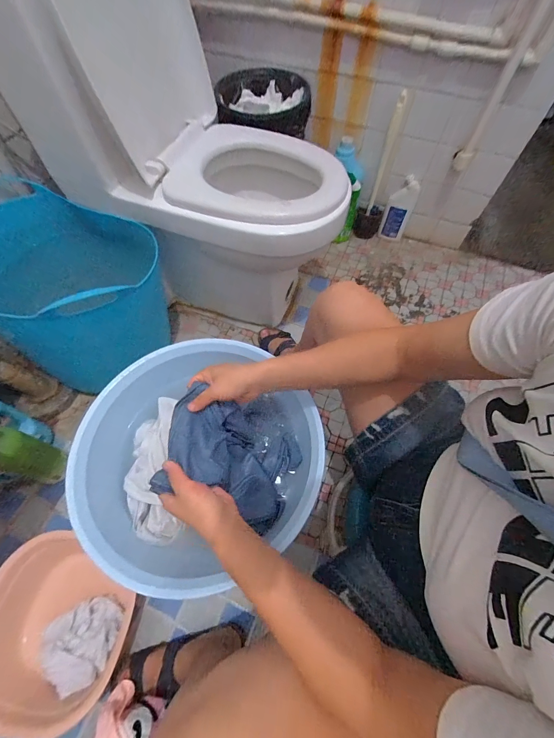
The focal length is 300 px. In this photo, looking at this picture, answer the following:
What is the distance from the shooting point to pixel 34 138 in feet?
2.007

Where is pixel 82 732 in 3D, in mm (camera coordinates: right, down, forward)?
(-350, 653, 537)

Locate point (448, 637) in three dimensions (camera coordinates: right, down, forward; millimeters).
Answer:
(146, 229, 255)

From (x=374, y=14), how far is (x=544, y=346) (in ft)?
3.094

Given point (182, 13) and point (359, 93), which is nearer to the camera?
point (182, 13)

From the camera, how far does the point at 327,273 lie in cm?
108.1

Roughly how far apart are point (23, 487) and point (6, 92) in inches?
32.39

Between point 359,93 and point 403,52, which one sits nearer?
point 403,52

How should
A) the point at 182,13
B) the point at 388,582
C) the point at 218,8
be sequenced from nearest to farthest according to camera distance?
the point at 388,582 < the point at 182,13 < the point at 218,8

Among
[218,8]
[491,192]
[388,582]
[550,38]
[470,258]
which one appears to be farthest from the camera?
[470,258]

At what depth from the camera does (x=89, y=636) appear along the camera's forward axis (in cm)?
55.4

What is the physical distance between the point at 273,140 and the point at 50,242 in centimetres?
61.5

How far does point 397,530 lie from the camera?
1.392 ft

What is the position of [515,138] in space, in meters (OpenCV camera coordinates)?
(0.676, -0.653, 0.849)

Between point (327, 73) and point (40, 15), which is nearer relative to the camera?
point (40, 15)

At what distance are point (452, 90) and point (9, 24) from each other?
3.300 ft

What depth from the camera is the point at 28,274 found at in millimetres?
755

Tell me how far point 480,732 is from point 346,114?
131.7cm

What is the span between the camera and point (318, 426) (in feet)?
1.608

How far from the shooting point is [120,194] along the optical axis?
2.147 feet

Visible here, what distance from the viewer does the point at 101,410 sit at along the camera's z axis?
506 millimetres

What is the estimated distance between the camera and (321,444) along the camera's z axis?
0.474 m

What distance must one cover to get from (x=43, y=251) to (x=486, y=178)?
4.325 ft
